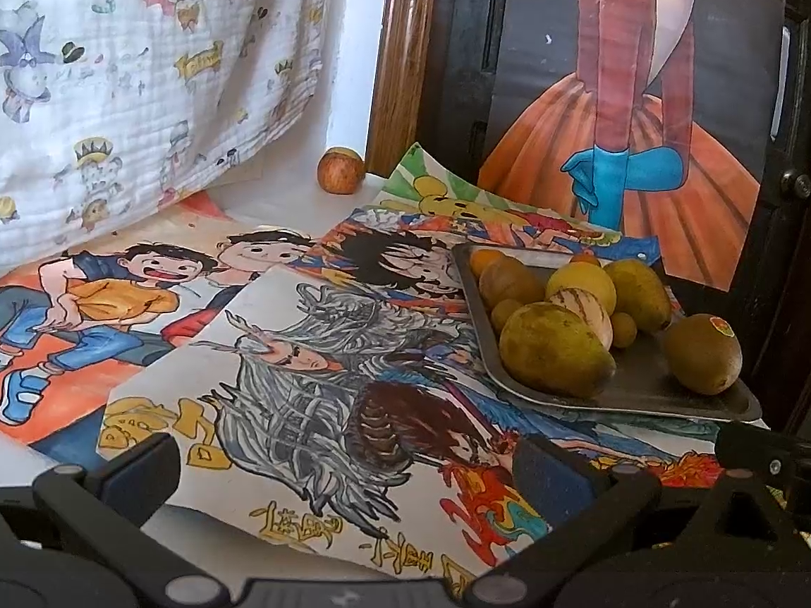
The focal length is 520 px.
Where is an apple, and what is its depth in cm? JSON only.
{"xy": [340, 166], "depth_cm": 70.9}
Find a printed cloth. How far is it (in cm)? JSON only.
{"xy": [34, 33], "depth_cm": 23.9}
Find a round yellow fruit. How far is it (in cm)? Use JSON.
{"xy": [579, 275], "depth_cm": 35.8}
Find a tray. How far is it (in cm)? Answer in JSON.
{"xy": [642, 386], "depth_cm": 30.9}
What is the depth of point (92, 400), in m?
0.219
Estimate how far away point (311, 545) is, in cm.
15.3
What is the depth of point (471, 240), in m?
0.569
